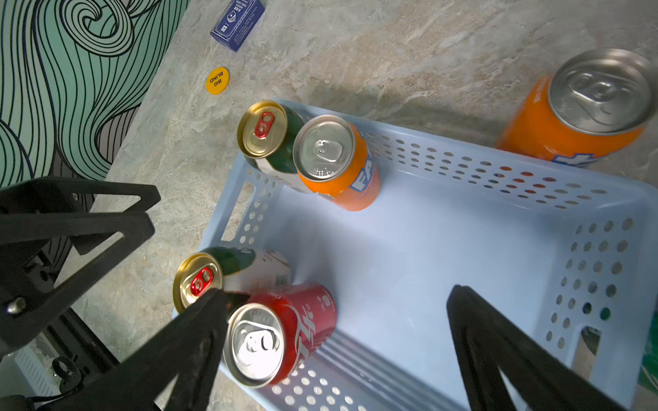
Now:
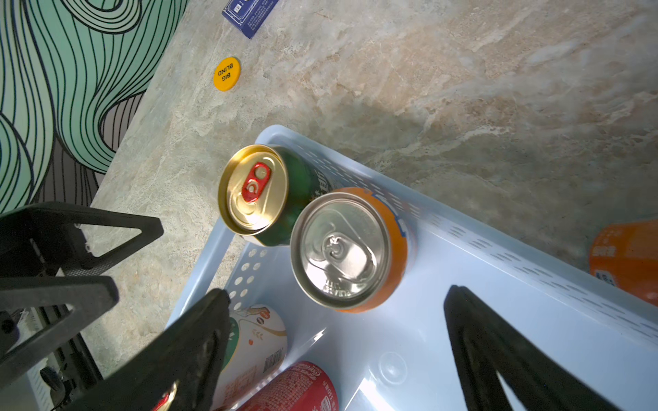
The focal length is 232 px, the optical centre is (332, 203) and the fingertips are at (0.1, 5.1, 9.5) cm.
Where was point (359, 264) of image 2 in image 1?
[337, 154]
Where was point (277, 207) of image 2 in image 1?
[280, 139]
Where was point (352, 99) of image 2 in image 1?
[323, 87]
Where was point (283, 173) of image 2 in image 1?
[283, 117]
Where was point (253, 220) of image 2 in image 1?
[263, 149]
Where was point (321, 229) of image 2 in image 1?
[312, 140]
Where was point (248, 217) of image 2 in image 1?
[260, 148]
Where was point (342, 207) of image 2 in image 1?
[325, 126]
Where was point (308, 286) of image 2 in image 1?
[306, 178]
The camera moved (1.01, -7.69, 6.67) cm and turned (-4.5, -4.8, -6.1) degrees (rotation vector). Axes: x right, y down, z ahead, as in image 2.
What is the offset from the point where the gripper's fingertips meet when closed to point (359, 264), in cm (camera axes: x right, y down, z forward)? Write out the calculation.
Match in image 1: (337, 154)
Lens distortion: small
With the camera's turn undone = (337, 154) rotated by (4.5, 4.8, 6.1) degrees = (363, 136)
Disparity in y = 136 - 264 = -128 px
Pixels from centre = 136 - 203 = -67 px
Depth = (focal length · move down - pixels from centre · move ahead) / disparity = (232 · (-7.69) - (-67) · 6.67) / (-128) = (-1784.08 - (-446.89)) / (-128) = -1337.19 / (-128) = 10.4 cm
Right of the camera = (x - centre x) · depth / focal length = (359 - 332) · 10.4 / 232 = 1.2 cm
Down from the camera = (y - centre y) · depth / focal length = (264 - 203) · 10.4 / 232 = 2.7 cm
From the fingertips = (right, down, depth) - fingertips = (1.2, 2.7, 10.4) - (0.1, 5.1, 9.5) = (1.1, -2.4, 0.9) cm
Would the fingertips close on that exact spot? no
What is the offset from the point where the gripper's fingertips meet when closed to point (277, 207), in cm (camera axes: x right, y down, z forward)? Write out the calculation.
Match in image 1: (280, 139)
Lens distortion: small
With the camera's turn undone = (280, 139) rotated by (4.5, 4.8, 6.1) degrees = (307, 116)
Disparity in y = 116 - 207 = -91 px
Pixels from centre = 116 - 203 = -87 px
Depth = (focal length · move down - pixels from centre · move ahead) / disparity = (232 · (-7.69) - (-87) · 6.67) / (-91) = (-1784.08 - (-580.29)) / (-91) = -1203.79 / (-91) = 13.2 cm
Right of the camera = (x - centre x) · depth / focal length = (277 - 332) · 13.2 / 232 = -3.1 cm
Down from the camera = (y - centre y) · depth / focal length = (207 - 203) · 13.2 / 232 = 0.2 cm
From the fingertips = (right, down, depth) - fingertips = (-3.1, 0.2, 13.2) - (0.1, 5.1, 9.5) = (-3.2, -4.9, 3.7) cm
Would the fingertips close on that exact spot? no
